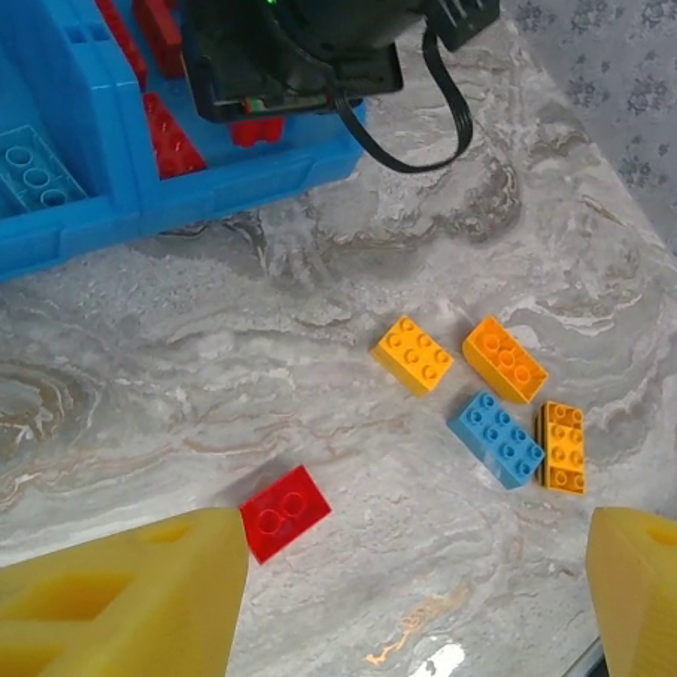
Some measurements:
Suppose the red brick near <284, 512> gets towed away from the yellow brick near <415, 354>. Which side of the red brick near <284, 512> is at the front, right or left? left
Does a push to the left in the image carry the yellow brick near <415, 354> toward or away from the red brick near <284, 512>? toward
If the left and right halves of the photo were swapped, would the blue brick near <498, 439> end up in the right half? no
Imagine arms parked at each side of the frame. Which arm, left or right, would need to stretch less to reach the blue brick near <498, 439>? right
